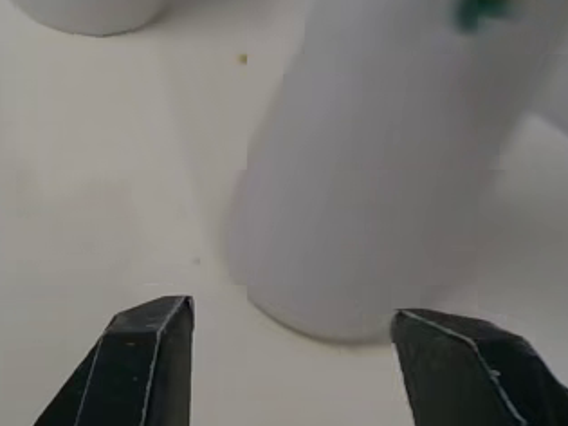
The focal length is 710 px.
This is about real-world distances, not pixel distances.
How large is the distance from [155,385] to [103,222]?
0.192m

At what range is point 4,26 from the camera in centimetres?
30.4

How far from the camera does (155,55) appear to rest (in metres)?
0.321

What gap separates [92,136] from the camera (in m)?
0.279

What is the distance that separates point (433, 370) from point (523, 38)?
0.098 metres

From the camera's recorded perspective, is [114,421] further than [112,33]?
No

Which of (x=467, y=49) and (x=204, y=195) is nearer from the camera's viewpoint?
(x=467, y=49)

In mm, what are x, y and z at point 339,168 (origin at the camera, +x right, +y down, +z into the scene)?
(15, -12, 195)

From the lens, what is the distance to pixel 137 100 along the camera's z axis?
300 mm

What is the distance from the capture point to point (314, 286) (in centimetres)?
22.5

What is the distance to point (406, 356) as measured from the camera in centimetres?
10.2

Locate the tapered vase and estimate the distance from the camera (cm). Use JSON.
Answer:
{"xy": [392, 150], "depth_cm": 18.6}

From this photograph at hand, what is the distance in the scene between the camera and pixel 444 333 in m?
0.086

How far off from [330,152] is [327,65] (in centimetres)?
2.3

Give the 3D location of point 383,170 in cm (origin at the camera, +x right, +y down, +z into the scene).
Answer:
(2.6, -1.1, 19.1)

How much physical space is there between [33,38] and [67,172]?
0.254 feet

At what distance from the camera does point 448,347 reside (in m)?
0.084

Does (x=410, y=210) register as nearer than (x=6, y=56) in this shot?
Yes
